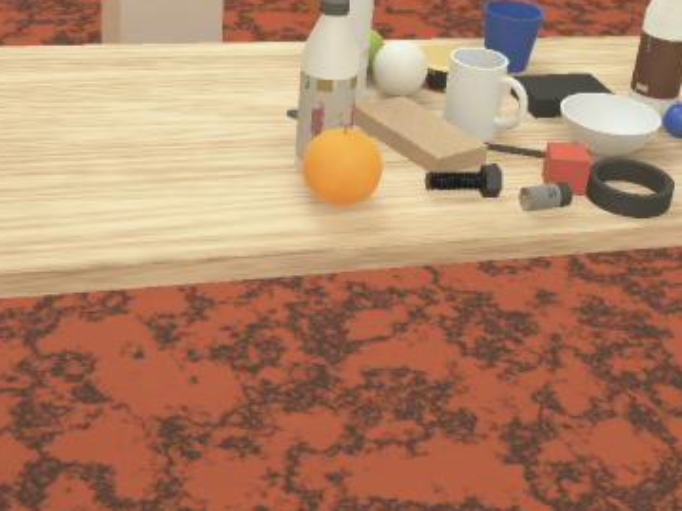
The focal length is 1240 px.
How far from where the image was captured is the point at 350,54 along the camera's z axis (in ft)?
4.10

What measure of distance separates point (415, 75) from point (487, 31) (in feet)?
0.56

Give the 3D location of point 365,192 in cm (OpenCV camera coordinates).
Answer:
(2.5, -6.3, 123.3)

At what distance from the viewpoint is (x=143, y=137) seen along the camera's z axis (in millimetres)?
1357

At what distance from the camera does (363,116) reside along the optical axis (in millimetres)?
1412

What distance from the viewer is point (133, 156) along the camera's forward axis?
4.319 feet

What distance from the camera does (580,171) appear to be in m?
1.31

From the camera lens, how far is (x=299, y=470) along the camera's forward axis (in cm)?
202.2

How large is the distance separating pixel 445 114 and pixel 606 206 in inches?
9.26

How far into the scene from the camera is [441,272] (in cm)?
259.0

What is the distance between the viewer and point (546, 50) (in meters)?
1.70

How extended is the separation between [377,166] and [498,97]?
0.24 m

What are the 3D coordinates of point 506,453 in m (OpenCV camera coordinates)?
(0.281, 0.335, 2.097)
